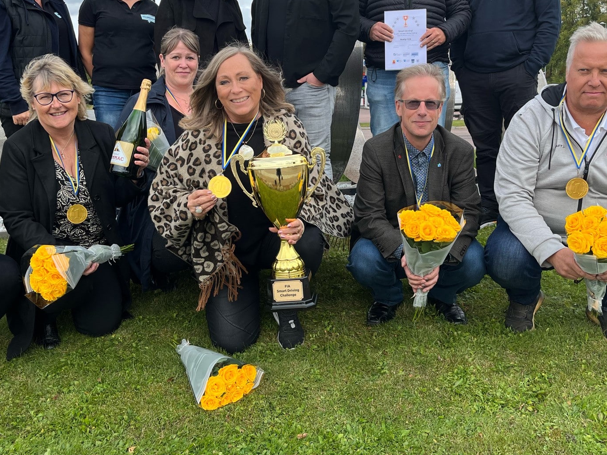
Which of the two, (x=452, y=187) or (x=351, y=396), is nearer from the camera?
(x=351, y=396)

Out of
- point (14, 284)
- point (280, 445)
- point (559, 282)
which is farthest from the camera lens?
point (559, 282)

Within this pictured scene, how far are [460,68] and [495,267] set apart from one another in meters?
2.31

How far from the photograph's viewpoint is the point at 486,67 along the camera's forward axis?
4711 millimetres

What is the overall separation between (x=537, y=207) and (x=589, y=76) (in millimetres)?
770

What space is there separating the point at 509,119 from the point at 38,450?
4.28 meters

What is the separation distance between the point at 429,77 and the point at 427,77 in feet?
0.04

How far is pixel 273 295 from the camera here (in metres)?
3.24

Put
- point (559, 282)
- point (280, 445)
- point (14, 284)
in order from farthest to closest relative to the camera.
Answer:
1. point (559, 282)
2. point (14, 284)
3. point (280, 445)

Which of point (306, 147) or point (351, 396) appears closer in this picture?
point (351, 396)

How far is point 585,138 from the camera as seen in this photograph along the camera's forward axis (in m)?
3.15

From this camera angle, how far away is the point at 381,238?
10.9 ft

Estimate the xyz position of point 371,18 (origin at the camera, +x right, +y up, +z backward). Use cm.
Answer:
(58, 177, -470)

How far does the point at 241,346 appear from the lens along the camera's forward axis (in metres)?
3.32

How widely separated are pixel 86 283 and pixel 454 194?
7.44ft

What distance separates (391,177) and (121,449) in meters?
2.03

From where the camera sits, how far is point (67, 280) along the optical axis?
3.06 meters

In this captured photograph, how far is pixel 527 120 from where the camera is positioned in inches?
128

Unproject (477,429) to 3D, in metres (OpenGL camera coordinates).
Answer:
(0.75, -0.87, -2.54)

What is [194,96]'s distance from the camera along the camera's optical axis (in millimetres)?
3344

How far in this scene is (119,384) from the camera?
9.88 ft

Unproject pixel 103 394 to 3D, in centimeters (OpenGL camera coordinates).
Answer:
(-101, -84, -293)

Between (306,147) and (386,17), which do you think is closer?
(306,147)
